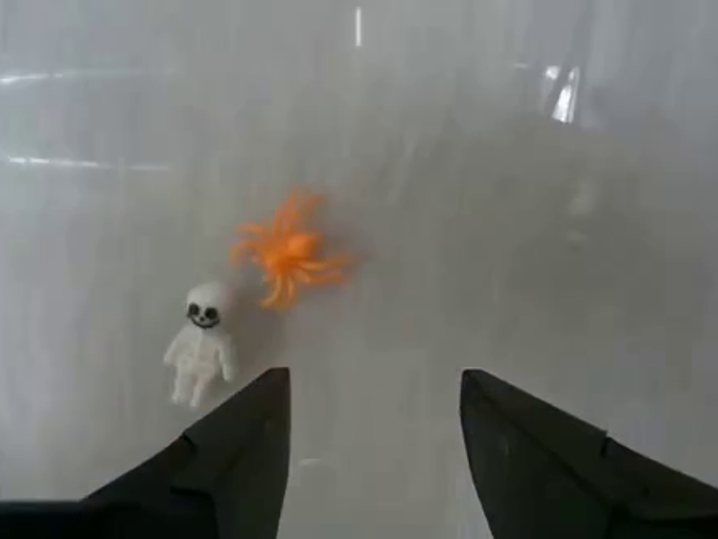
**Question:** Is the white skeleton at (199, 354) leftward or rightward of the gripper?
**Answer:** For the white skeleton at (199, 354), it's left.

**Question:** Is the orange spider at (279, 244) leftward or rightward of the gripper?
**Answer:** For the orange spider at (279, 244), it's left.

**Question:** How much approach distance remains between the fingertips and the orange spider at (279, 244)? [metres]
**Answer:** That'd be 0.041 m.

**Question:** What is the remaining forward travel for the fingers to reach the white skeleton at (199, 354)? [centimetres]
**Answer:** Something like 4.2 cm.

